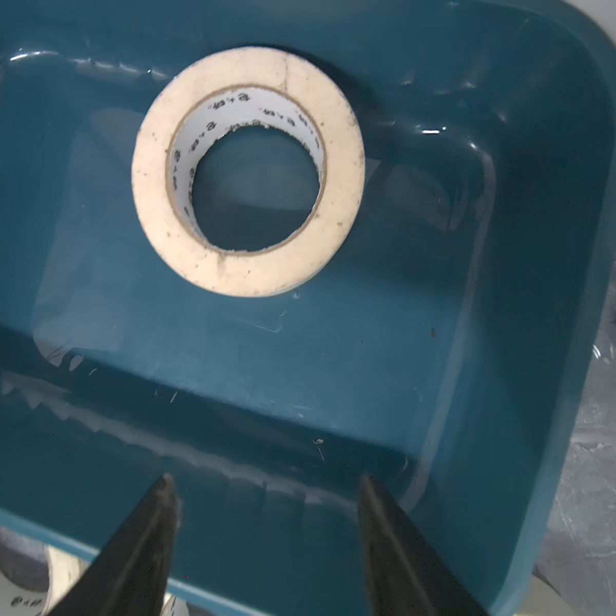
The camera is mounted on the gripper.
> Please estimate how far the art tape roll at (249, 86) lies ahead of the gripper tips along its pointing axis.
A: 134 mm B: 208 mm
A: 134 mm
> Which vertical adjustment, up or down in the camera picture, aims the jaws straight at the art tape roll at (249, 86)?
A: up B: down
A: up
> How far to the left or right of where the gripper is pointing is the art tape roll at (249, 86) (mm)?
left: 7 mm
